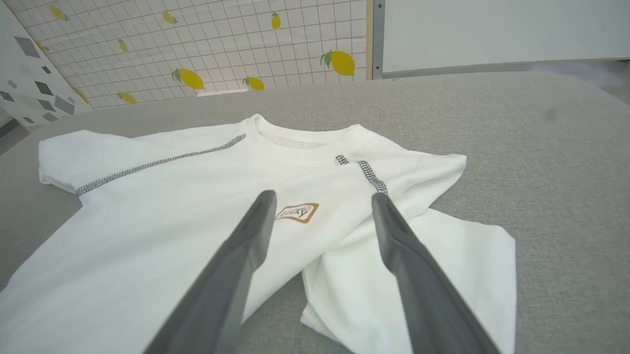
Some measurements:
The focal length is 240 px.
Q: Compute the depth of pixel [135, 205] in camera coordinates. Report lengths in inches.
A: Roughly 9.8 in.
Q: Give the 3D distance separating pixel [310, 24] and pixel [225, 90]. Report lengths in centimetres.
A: Roughly 41.7 cm.
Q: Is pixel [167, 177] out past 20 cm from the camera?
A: Yes.
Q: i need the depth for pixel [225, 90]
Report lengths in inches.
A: Roughly 37.8 in.
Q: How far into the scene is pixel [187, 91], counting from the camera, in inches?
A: Roughly 38.4 in.
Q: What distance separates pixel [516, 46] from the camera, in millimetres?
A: Roughly 891 mm.
